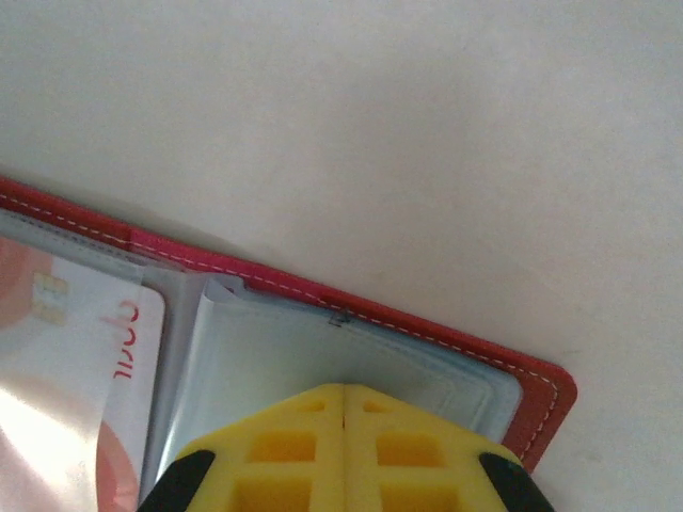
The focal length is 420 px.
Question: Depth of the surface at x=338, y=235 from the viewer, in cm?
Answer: about 8.7 centimetres

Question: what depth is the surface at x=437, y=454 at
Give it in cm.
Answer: about 6.8 centimetres

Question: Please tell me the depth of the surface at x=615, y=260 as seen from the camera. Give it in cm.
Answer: about 8.1 centimetres

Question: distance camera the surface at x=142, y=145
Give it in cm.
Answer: about 8.7 centimetres

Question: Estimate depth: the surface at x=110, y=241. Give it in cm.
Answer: about 9.4 centimetres

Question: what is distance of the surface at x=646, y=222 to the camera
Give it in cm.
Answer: about 7.8 centimetres

